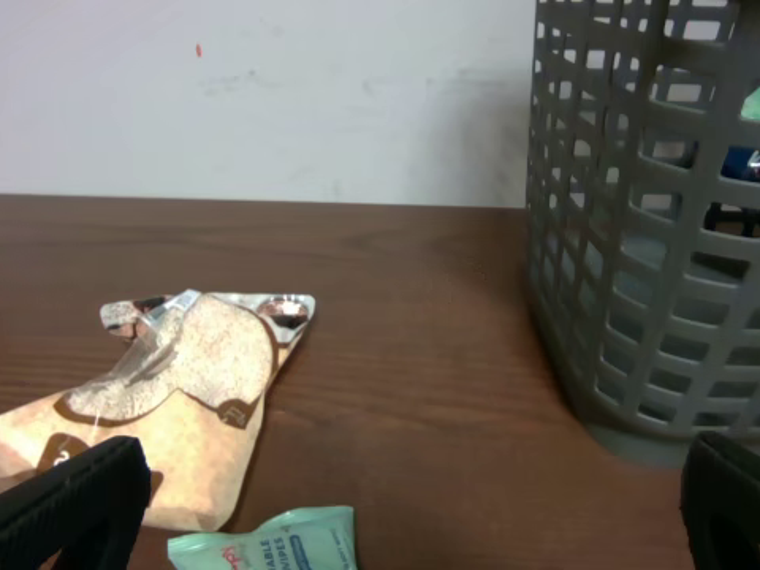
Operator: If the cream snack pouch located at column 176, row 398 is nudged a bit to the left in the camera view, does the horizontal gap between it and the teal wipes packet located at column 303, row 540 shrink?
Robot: no
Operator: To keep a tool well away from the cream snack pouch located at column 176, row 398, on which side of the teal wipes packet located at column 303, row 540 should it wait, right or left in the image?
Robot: right
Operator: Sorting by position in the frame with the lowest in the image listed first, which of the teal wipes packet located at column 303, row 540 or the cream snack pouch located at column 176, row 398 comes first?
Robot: the teal wipes packet
